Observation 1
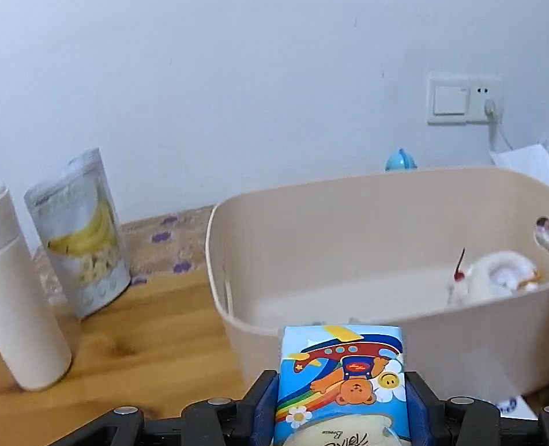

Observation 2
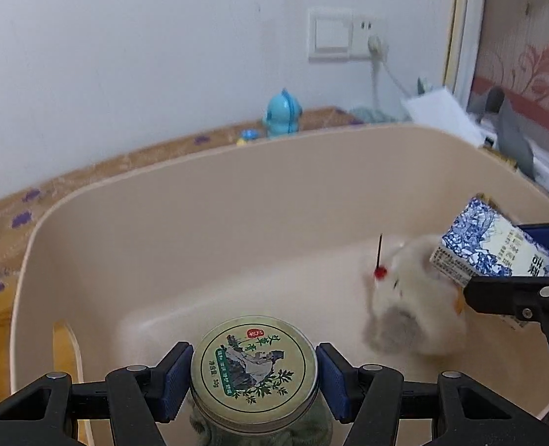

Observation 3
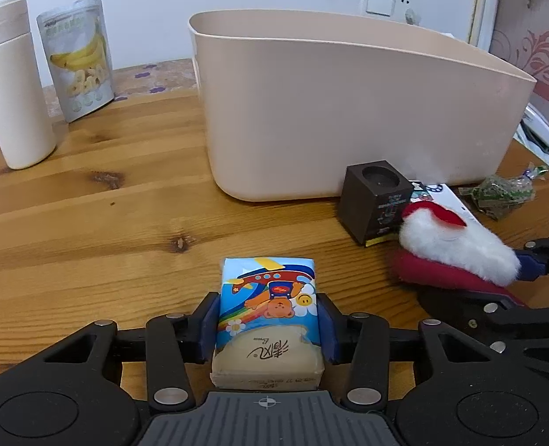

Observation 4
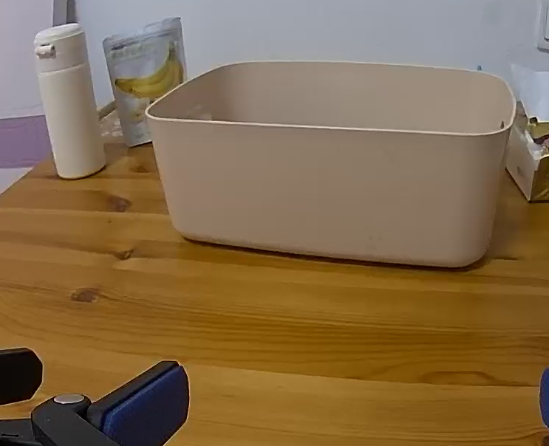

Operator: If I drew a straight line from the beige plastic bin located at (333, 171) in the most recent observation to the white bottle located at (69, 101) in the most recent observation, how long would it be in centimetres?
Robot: about 36.5 cm
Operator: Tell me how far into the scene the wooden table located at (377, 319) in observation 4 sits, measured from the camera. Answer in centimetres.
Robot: about 37.0 cm
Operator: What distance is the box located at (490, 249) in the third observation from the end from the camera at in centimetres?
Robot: about 15.5 cm
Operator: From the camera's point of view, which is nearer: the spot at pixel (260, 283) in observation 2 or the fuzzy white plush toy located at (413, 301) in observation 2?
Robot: the fuzzy white plush toy located at (413, 301) in observation 2
